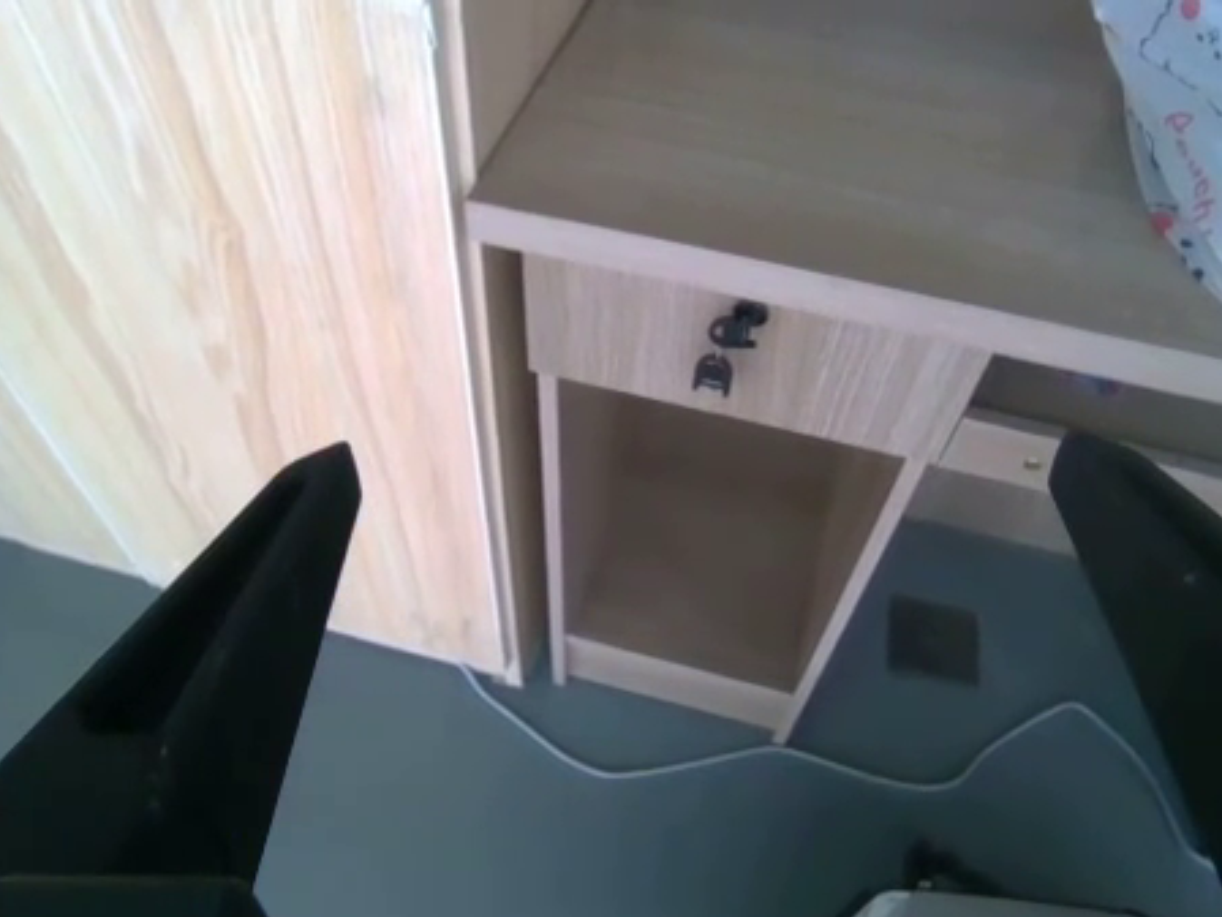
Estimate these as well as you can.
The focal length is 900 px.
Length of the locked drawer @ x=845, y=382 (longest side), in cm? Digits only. 27.4
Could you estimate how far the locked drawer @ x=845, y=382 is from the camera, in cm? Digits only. 55.2
